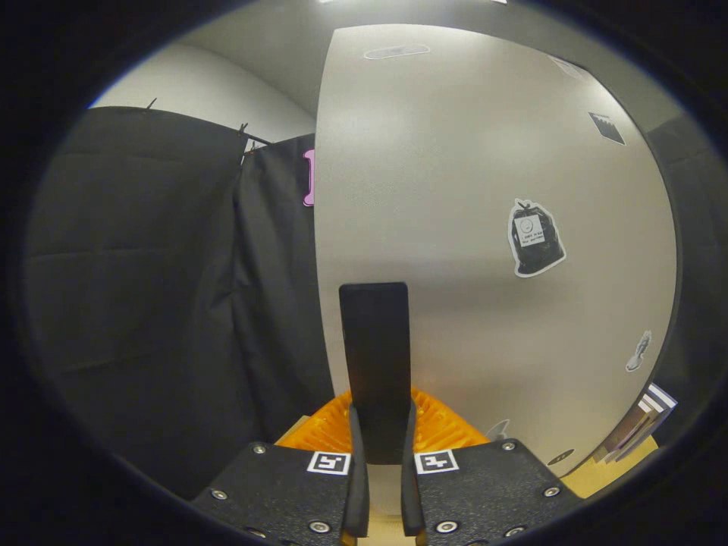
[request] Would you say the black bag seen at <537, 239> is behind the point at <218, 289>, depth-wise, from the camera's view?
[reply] no
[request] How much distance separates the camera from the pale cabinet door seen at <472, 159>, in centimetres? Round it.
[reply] approx. 14 centimetres
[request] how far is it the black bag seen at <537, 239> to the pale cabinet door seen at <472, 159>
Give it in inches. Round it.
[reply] approx. 3 inches
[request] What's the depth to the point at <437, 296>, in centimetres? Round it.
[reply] approx. 15 centimetres
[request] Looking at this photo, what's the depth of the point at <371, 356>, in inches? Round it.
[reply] approx. 4 inches
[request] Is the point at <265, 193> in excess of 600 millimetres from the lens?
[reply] yes
